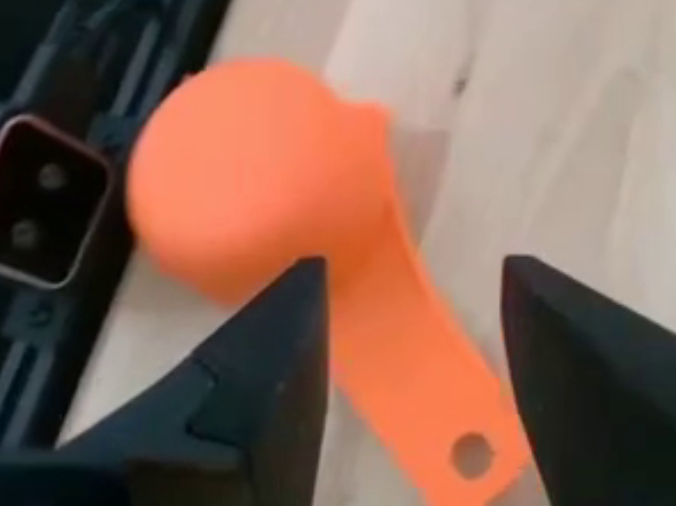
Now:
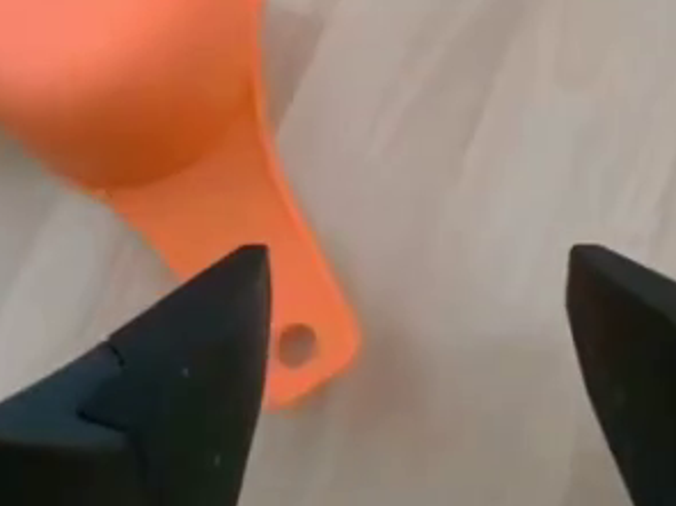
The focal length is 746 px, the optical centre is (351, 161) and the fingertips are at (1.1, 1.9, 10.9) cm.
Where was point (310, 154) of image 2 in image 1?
[457, 260]
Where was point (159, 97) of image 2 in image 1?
[306, 227]
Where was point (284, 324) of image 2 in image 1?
[457, 436]
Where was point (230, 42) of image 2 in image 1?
[362, 167]
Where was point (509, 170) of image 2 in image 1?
[655, 246]
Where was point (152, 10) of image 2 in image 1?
[292, 156]
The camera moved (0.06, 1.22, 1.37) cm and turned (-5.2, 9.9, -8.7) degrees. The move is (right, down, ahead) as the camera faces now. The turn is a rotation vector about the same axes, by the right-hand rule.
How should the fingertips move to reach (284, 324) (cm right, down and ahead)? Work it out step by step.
Same point in image 1: (457, 436)
Lens distortion: small
Without the rotation = (457, 436) rotated by (5.2, -9.9, 8.7) degrees = (290, 363)
Disparity in y = 363 - 324 = 39 px
Pixels from centre = 363 - 161 = 202 px
Depth = (focal length * move down - pixels from centre * move ahead) / disparity = (746 * 1.22 - 202 * 1.37) / 39 = (910.12 - 276.74) / 39 = 633.38 / 39 = 16.2 cm
Right of the camera = (x - centre x) * depth / focal length = (284 - 351) * 16.2 / 746 = -1.5 cm
Down from the camera = (y - centre y) * depth / focal length = (324 - 161) * 16.2 / 746 = 3.5 cm
Offset = (right, down, depth) - fingertips = (-1.5, 3.5, 16.2) - (1.1, 1.9, 10.9) = (-2.6, 1.6, 5.3) cm
Is that point where the fingertips would close? no
